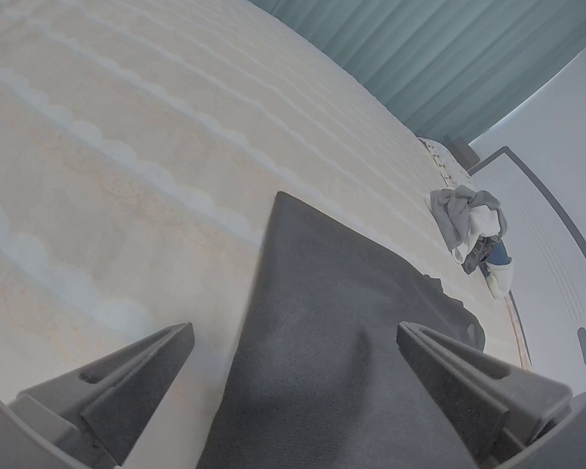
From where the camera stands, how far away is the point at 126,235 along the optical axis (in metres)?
0.095

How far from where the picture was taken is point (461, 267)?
423 millimetres

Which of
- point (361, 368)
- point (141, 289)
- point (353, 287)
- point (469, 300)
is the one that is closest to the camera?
point (141, 289)

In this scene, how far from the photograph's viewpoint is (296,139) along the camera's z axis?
236 millimetres

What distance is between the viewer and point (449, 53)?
953mm

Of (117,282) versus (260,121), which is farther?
(260,121)

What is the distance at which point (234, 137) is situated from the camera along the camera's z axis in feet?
0.579

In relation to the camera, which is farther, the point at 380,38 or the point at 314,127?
the point at 380,38

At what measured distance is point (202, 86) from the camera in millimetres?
186

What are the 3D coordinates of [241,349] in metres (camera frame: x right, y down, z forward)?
(-0.025, 0.056, 0.100)

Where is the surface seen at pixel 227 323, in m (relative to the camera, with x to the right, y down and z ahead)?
(-0.034, 0.046, 0.107)

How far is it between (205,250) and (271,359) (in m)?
0.067

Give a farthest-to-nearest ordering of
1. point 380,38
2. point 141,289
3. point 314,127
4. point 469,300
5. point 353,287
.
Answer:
1. point 380,38
2. point 469,300
3. point 314,127
4. point 353,287
5. point 141,289

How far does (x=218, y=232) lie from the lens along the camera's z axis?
0.129 meters

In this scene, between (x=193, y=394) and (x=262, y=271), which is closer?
(x=193, y=394)

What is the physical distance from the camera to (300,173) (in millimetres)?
209

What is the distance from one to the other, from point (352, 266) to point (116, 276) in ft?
0.466

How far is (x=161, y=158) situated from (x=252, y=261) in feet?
0.294

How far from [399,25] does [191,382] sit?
1.724m

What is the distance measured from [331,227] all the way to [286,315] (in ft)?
0.285

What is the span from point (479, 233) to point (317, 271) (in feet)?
1.501

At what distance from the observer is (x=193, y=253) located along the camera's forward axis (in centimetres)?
11.4

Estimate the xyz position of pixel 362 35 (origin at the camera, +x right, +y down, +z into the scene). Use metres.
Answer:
(0.435, -1.229, 1.028)
